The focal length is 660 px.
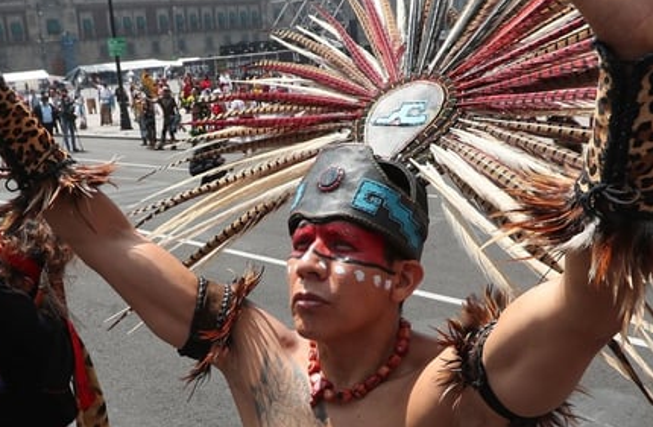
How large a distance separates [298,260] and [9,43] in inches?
2694

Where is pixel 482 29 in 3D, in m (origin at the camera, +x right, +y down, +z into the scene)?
(0.44, -0.53, 1.96)

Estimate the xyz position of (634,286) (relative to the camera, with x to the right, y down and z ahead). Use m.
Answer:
(0.46, 0.11, 1.11)

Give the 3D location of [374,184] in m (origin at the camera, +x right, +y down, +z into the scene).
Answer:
(0.10, -0.07, 1.53)

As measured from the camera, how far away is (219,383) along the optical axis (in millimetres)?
4944

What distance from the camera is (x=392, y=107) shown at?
198cm

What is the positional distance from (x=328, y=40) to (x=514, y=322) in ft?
5.39

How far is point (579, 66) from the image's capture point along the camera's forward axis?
5.44 ft

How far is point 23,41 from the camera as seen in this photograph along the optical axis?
6180 cm

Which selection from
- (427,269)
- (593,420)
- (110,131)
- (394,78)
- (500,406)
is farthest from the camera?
(110,131)

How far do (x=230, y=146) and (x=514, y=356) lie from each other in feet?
3.95

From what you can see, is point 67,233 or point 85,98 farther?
point 85,98

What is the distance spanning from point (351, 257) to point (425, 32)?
967 mm

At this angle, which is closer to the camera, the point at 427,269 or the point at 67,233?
the point at 67,233

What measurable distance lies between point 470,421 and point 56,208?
1.12m

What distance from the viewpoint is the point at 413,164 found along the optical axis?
1785mm

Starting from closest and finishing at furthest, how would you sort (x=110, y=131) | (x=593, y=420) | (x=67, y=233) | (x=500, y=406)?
1. (x=500, y=406)
2. (x=67, y=233)
3. (x=593, y=420)
4. (x=110, y=131)

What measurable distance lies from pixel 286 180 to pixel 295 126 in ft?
0.98

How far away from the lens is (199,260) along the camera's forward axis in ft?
6.05

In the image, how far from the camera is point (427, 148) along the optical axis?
1.82m

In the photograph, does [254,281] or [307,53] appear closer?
[254,281]

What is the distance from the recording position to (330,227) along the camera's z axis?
4.92 ft

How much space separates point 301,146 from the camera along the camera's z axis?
6.70ft
